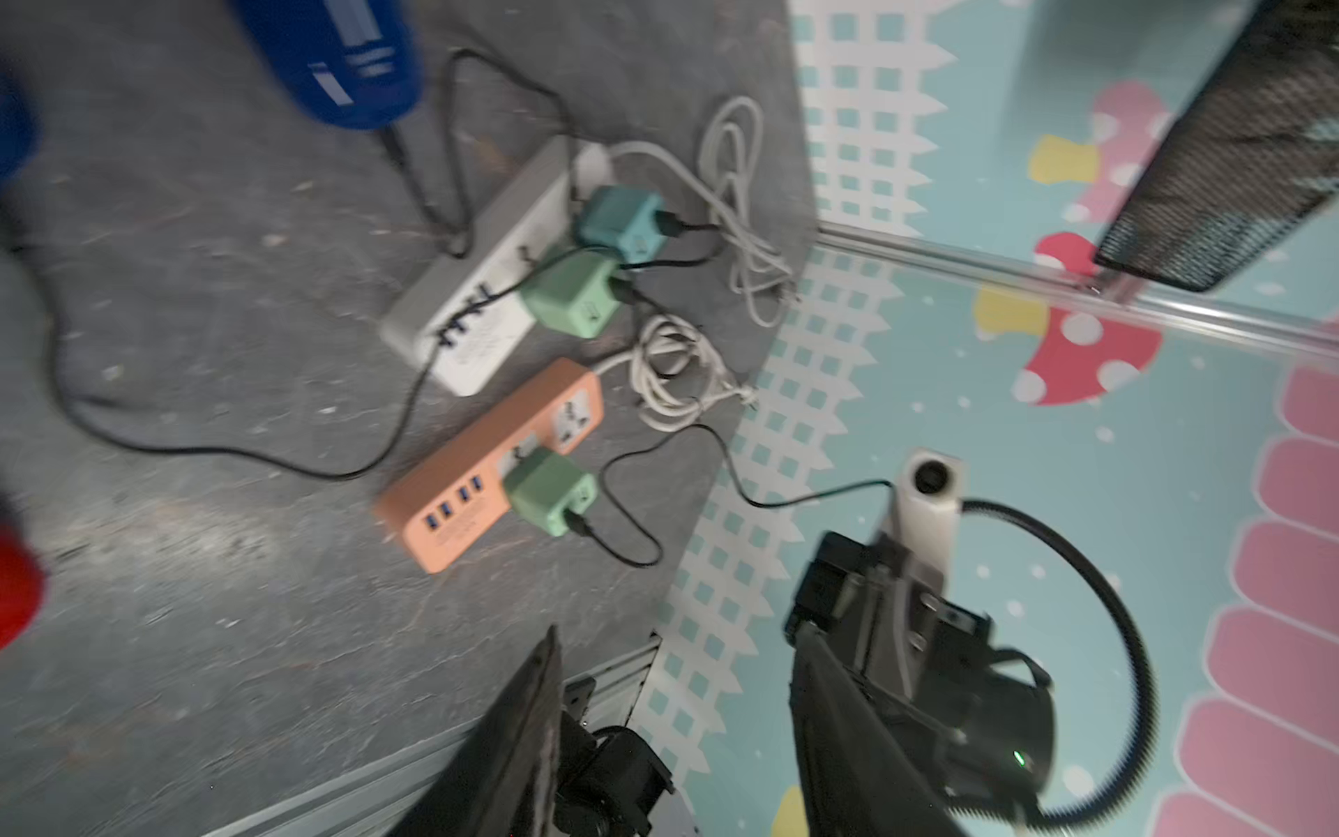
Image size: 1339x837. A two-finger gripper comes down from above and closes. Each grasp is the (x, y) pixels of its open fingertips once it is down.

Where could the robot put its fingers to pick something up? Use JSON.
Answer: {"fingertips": [[520, 565], [610, 455]]}

